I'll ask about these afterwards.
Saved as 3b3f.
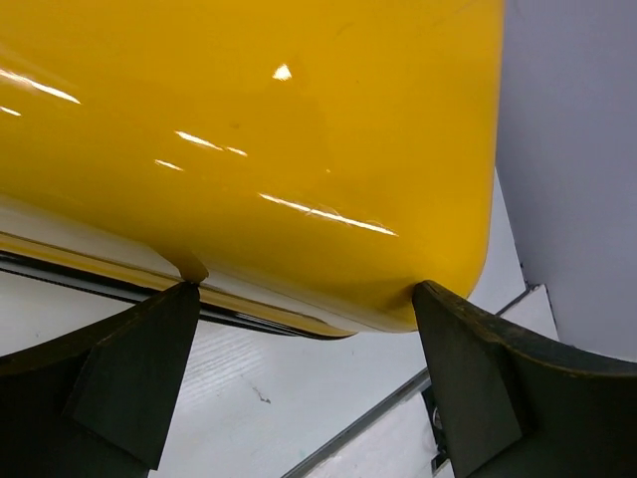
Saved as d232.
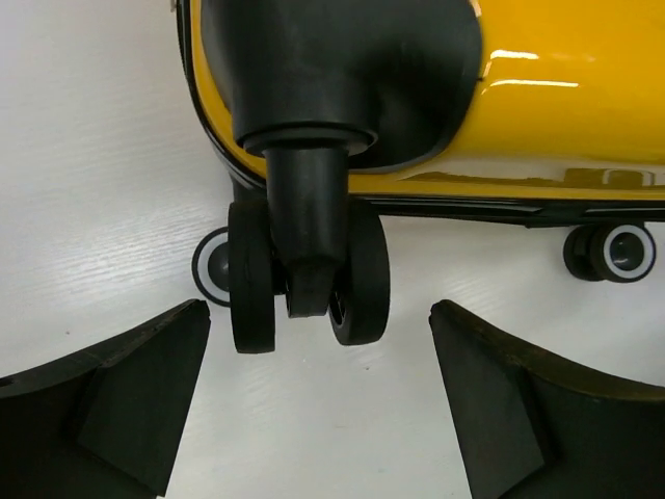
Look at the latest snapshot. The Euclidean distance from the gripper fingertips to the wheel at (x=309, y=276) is 3 cm.
